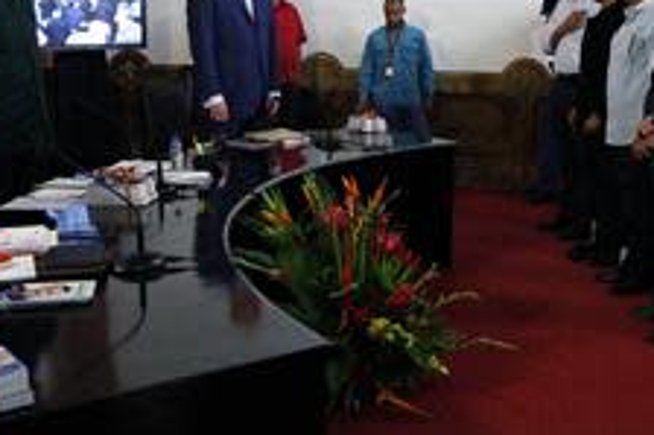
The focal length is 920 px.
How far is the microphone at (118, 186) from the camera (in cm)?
210.7
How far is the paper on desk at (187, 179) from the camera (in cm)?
318.2
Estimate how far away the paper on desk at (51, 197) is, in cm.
281.1
